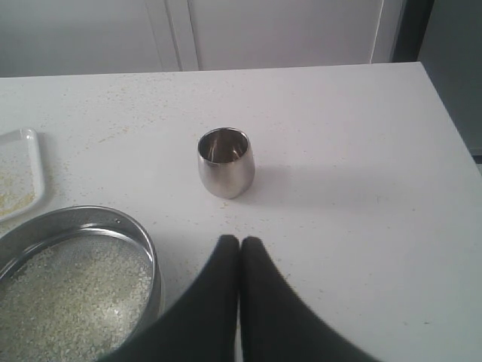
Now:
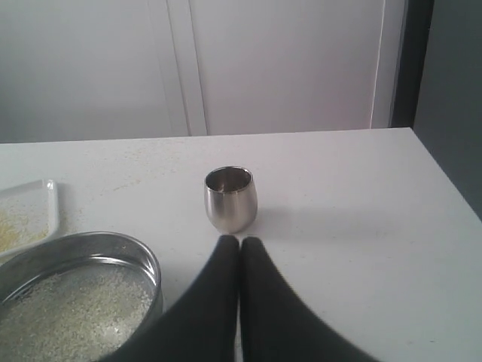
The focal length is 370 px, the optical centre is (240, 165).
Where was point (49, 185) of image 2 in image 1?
[28, 137]
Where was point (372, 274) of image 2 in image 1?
[372, 247]
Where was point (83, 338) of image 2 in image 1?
[84, 321]
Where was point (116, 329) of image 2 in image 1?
[116, 311]
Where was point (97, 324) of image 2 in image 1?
[97, 306]
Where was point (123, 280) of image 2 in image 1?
[119, 254]
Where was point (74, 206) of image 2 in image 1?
[59, 162]
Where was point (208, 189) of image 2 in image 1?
[202, 159]
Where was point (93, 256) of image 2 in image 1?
[84, 228]
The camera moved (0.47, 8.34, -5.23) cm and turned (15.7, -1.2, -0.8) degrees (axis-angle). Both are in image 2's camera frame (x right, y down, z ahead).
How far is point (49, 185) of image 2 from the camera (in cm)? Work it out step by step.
In image 1: (28, 137)
Lens distortion: small
Corrected for the turn = (28, 137) rotated by (-15.7, 1.2, 0.8) degrees = (35, 236)
Disparity in y = 236 - 185 = 51 px
Pixels from centre = 236 - 165 = 71 px
Depth = (focal length * move down - pixels from centre * move ahead) / disparity = (370 * 8.34 - 71 * (-5.23)) / 51 = (3085.8 - (-371.33)) / 51 = 3457.13 / 51 = 67.8 cm
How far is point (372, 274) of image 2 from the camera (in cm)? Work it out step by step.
In image 1: (372, 247)
Lens distortion: small
Corrected for the turn = (372, 247) rotated by (-15.7, 1.2, 0.8) degrees = (394, 367)
Disparity in y = 367 - 274 = 93 px
Pixels from centre = 367 - 165 = 202 px
Depth = (focal length * move down - pixels from centre * move ahead) / disparity = (370 * 8.34 - 202 * (-5.23)) / 93 = (3085.8 - (-1056.46)) / 93 = 4142.26 / 93 = 44.5 cm
